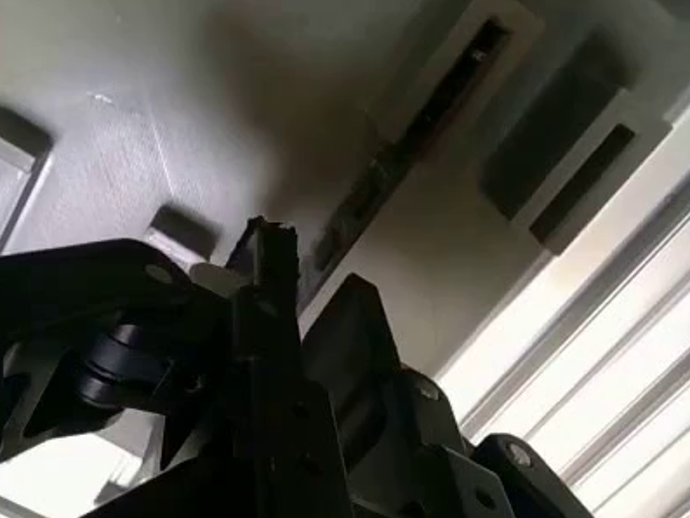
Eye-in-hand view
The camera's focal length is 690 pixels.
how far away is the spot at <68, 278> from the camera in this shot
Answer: 9.5 centimetres
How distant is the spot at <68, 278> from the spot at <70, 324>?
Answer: 0.9 centimetres
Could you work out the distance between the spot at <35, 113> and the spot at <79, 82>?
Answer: 1.3 centimetres
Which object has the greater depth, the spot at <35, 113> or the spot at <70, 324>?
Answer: the spot at <35, 113>
